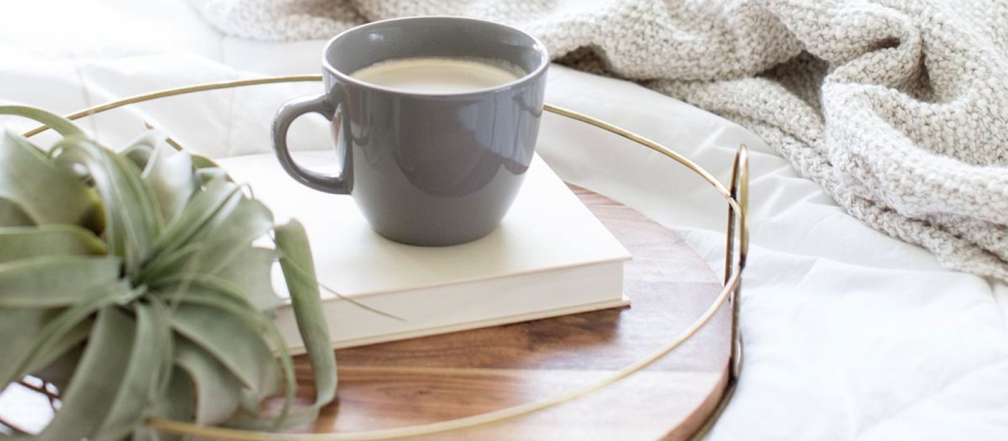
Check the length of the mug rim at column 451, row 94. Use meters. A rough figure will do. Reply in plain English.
Along its longest axis, the mug rim at column 451, row 94 measures 0.10 m.

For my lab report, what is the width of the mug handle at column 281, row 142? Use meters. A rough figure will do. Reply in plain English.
A gripper closing on the mug handle at column 281, row 142 needs an opening of about 0.03 m.

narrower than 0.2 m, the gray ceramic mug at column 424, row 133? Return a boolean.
True

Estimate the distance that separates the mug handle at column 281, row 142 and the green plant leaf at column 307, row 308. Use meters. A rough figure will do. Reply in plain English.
The distance of the mug handle at column 281, row 142 from the green plant leaf at column 307, row 308 is about 0.09 m.

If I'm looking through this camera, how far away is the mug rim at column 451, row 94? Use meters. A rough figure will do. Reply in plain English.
The camera's distance to the mug rim at column 451, row 94 comes out to 0.62 m.

